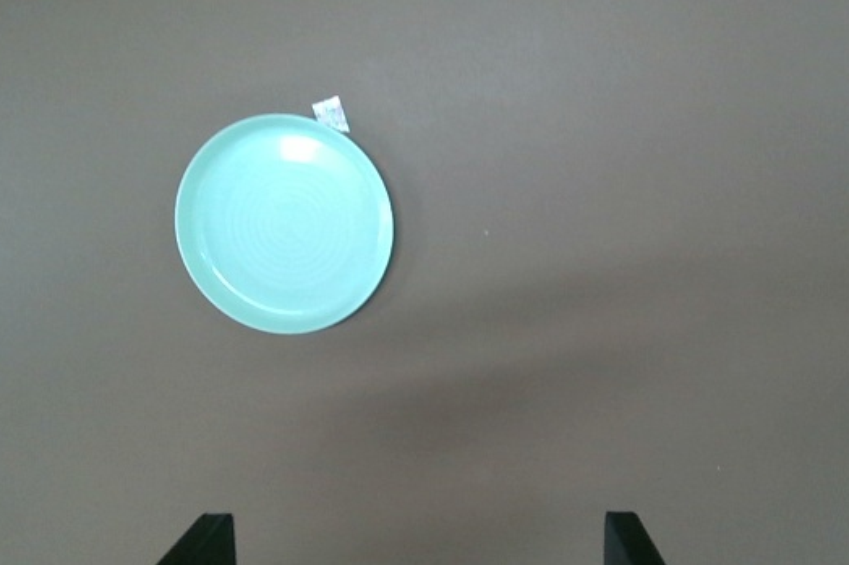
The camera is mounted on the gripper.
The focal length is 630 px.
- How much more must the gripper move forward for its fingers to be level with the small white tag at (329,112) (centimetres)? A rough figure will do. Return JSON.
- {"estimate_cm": 38}
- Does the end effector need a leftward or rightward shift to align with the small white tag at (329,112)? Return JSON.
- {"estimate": "left"}
